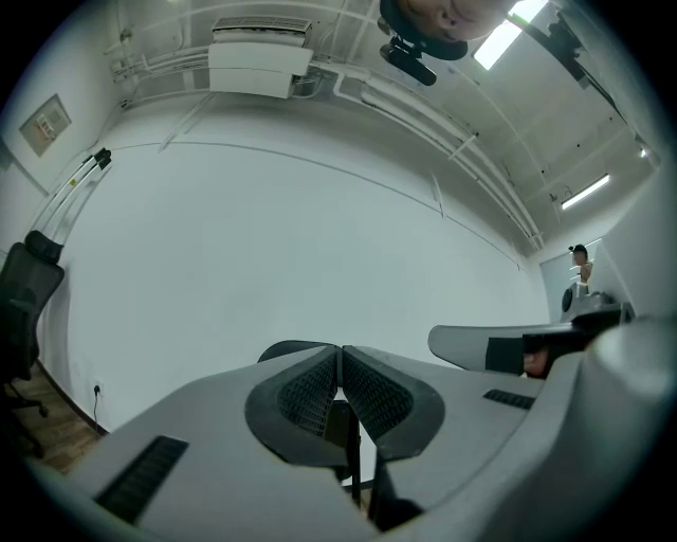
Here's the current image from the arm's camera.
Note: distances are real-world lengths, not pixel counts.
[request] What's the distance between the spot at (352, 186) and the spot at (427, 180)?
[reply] approximately 1.056 m
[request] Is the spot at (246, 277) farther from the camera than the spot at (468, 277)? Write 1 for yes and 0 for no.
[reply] 0
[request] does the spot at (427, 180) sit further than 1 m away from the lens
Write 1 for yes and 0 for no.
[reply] 1
